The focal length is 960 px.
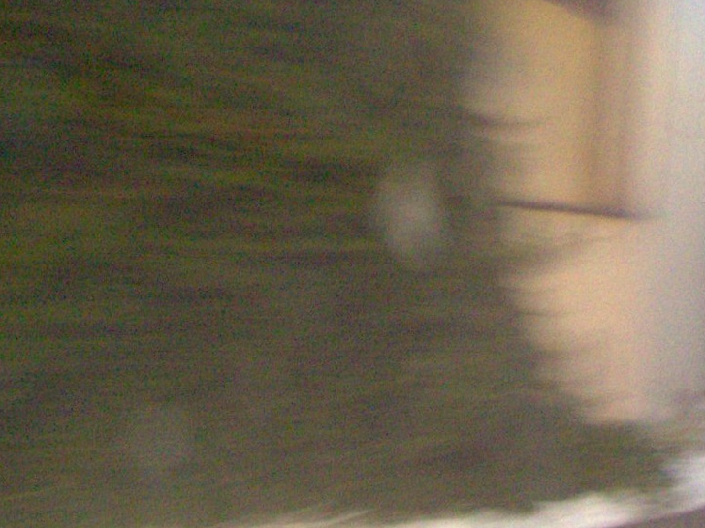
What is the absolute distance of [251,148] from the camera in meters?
4.68

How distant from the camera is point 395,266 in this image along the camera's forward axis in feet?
17.2

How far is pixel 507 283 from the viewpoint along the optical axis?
18.7 ft

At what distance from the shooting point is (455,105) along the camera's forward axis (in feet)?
18.4

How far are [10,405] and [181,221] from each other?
1.08 m

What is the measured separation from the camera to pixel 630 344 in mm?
5926

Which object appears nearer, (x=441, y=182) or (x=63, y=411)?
(x=63, y=411)

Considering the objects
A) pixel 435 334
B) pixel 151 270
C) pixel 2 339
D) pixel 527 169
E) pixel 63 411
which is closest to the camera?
pixel 2 339

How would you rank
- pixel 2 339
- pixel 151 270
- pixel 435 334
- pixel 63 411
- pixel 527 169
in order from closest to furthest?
pixel 2 339 < pixel 63 411 < pixel 151 270 < pixel 435 334 < pixel 527 169

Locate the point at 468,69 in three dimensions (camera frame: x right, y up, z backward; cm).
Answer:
(70, 111, -567)

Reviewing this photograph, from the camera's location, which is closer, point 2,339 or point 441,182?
point 2,339

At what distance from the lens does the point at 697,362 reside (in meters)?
7.31

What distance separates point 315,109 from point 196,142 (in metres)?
0.59

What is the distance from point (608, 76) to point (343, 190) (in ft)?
7.47

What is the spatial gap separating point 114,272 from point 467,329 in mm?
1887

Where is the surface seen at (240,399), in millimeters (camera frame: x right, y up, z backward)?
(-518, -626, -4688)

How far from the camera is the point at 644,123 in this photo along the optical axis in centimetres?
592

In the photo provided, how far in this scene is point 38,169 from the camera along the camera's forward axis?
4.41 meters

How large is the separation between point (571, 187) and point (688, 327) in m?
1.60

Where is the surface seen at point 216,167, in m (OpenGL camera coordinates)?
(-0.62, 0.43, -4.63)

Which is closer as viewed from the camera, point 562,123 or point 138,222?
point 138,222

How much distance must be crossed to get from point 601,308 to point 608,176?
84 cm

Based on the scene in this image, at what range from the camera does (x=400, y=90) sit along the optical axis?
5202 mm
